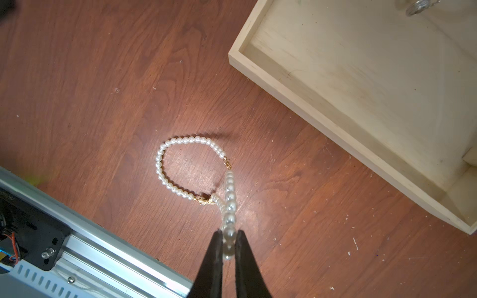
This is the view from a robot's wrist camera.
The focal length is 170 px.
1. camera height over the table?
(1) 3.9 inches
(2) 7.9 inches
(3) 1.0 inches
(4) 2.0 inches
2
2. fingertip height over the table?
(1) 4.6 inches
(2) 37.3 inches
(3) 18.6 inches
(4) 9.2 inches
1
